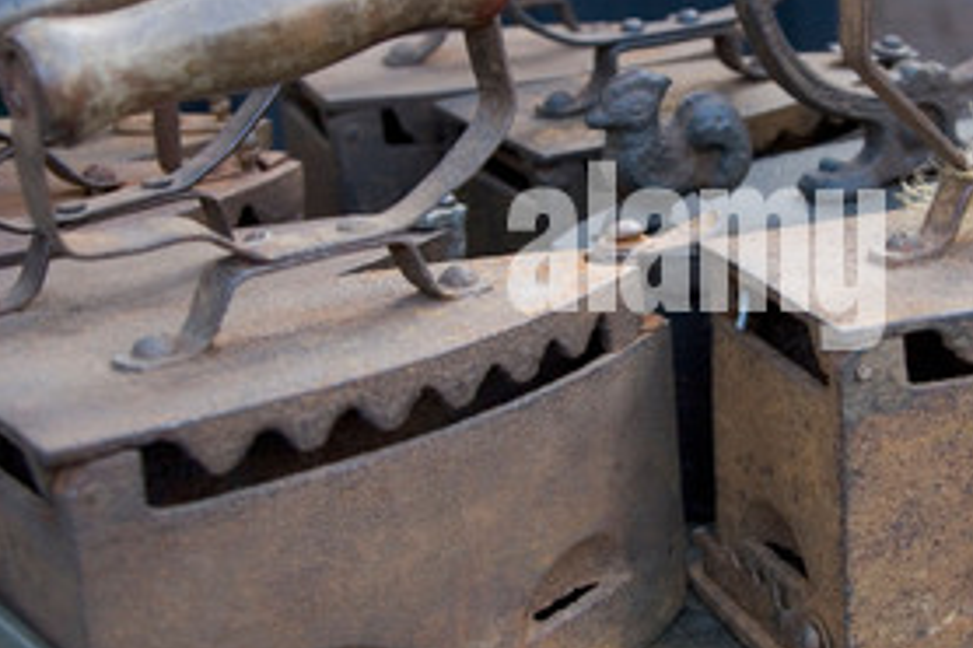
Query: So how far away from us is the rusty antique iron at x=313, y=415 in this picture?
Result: Approx. 62.2 cm.
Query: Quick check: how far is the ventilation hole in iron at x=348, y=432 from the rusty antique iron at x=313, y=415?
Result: Approx. 5.5 cm.
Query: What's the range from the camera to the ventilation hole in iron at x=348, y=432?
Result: Approx. 67.7 cm.
